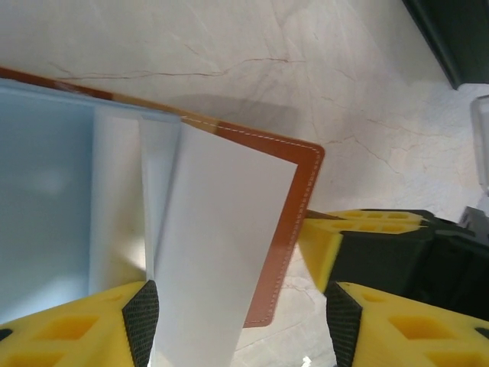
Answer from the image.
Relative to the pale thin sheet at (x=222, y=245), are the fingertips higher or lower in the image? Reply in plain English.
In the image, the fingertips appear lower than the pale thin sheet at (x=222, y=245).
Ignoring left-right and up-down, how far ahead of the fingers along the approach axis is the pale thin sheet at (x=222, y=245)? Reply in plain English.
Measured along the approach axis, the fingertips are short of the pale thin sheet at (x=222, y=245) by 0.02 metres.
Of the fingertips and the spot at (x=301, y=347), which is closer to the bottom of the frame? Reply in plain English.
The spot at (x=301, y=347) is closer to the bottom edge than the fingertips.
